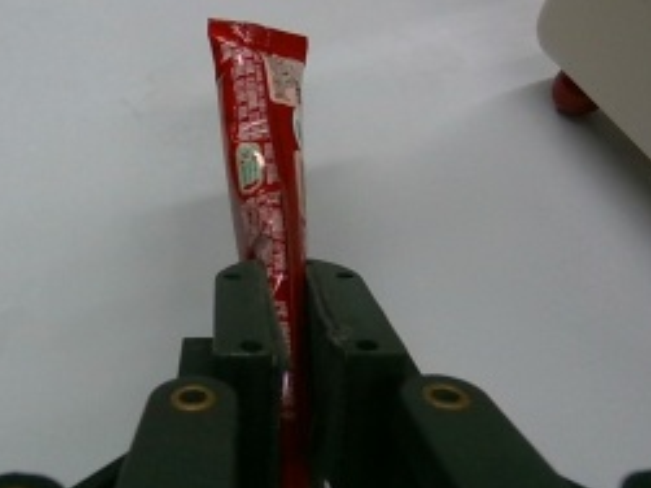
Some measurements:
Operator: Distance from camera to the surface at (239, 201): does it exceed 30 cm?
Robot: No.
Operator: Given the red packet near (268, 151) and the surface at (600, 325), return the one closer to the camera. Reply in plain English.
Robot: Between the red packet near (268, 151) and the surface at (600, 325), the lens is nearest to the red packet near (268, 151).
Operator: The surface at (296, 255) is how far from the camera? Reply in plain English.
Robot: The z-distance from the camera to the surface at (296, 255) is 10.7 cm.
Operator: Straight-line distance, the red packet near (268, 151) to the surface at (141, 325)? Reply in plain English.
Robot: The segment joining the red packet near (268, 151) and the surface at (141, 325) has a length of 6.4 cm.
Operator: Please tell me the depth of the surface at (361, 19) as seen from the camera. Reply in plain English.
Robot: From the look of it, the surface at (361, 19) is 22.5 cm from the camera.
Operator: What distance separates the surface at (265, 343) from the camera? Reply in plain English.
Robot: The depth of the surface at (265, 343) is 7.7 cm.
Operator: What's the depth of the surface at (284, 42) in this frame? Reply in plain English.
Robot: The camera's distance to the surface at (284, 42) comes out to 12.9 cm.
